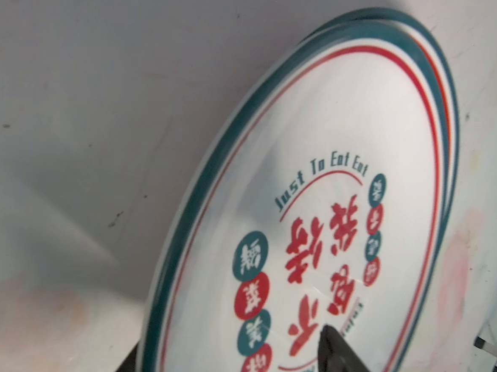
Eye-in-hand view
shift to point the jaws at the top plate seen at <307, 228> (inches; use signs: + is right and down) = [1.2, -0.2]
the top plate seen at <307, 228> ahead of fingertips along the tool axis (inches) = 1.7
